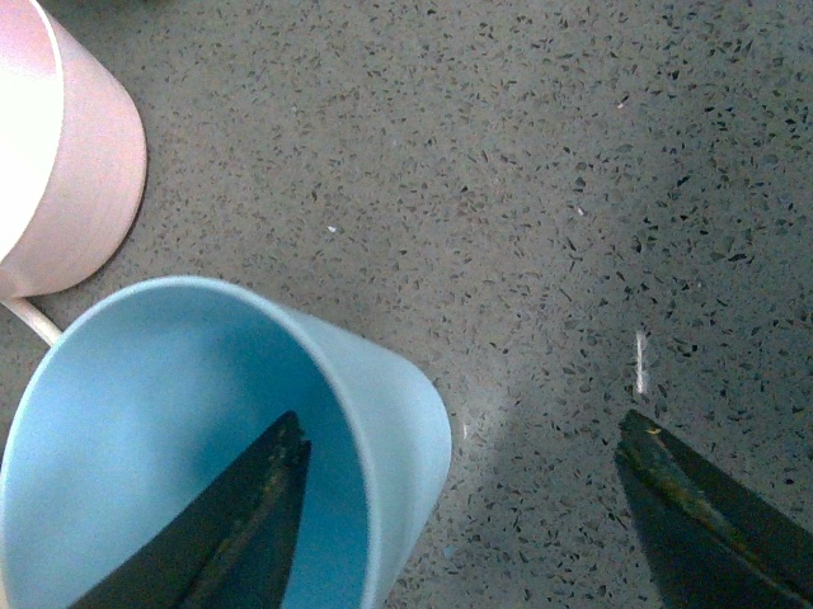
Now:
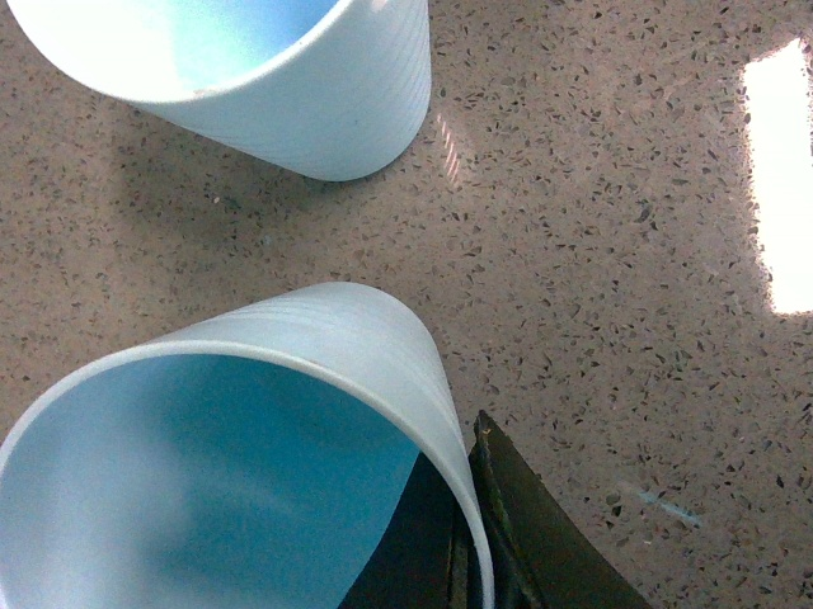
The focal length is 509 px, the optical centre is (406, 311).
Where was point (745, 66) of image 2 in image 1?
out of view
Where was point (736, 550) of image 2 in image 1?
out of view
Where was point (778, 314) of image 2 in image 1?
out of view
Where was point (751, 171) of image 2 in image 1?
out of view
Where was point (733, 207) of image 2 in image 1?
out of view
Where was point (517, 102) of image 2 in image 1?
out of view
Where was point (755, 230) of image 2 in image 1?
out of view
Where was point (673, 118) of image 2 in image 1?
out of view
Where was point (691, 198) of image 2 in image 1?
out of view
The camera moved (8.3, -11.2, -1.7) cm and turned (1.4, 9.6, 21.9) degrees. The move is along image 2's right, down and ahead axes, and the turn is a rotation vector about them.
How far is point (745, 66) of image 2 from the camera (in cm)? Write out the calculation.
In image 1: out of view, so can't triangulate
Estimated depth ≈ 14.5 cm
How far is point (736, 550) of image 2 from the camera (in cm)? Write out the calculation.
In image 1: out of view, so can't triangulate
Estimated depth ≈ 14.0 cm
